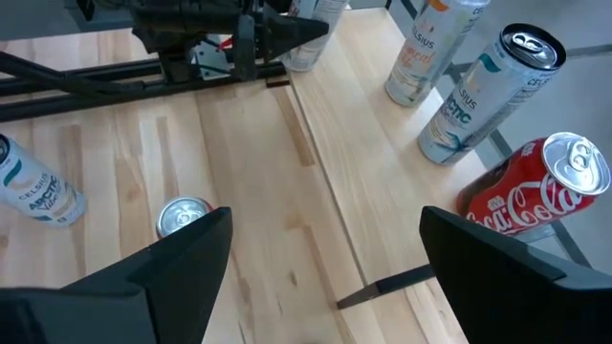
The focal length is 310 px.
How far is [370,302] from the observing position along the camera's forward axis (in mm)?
429

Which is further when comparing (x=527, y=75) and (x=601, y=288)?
(x=527, y=75)

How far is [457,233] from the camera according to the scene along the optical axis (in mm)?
86

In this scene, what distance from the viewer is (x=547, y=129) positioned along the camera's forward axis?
1.755 meters

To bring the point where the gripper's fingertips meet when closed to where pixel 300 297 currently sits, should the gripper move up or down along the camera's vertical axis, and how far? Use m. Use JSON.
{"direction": "down", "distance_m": 0.157}

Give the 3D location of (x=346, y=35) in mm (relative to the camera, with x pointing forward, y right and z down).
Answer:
(463, 64, -199)

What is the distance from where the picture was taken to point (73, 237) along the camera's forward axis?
1.381ft

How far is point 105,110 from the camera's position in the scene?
1.712 feet

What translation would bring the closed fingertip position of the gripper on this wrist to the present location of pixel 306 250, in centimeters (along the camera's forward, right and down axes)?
(34.4, -0.7, 10.1)

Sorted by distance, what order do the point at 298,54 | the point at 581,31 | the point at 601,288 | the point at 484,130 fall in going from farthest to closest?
the point at 581,31
the point at 298,54
the point at 484,130
the point at 601,288

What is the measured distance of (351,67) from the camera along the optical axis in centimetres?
43.3

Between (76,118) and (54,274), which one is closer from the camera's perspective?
(54,274)

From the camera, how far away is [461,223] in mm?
89

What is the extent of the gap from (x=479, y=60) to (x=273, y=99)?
374 mm

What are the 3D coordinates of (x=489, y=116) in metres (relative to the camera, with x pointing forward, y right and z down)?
(0.282, 0.170, -0.048)

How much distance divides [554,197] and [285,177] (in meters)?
0.348

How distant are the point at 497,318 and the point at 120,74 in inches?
24.63

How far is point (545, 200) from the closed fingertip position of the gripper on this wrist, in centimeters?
22.3

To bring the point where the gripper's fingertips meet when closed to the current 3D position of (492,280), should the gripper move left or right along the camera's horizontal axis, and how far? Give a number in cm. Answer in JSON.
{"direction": "right", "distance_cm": 3.4}

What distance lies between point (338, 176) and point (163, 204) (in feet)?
0.896

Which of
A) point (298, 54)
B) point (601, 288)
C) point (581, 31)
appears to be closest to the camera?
point (601, 288)

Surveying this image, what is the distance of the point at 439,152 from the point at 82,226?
478 mm

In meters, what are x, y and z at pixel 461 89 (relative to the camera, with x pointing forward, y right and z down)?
(0.291, 0.148, -0.075)

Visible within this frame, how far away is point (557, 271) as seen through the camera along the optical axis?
0.062m

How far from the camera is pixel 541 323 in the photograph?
0.060 meters

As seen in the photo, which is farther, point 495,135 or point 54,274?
point 495,135

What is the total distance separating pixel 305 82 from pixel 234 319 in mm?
322
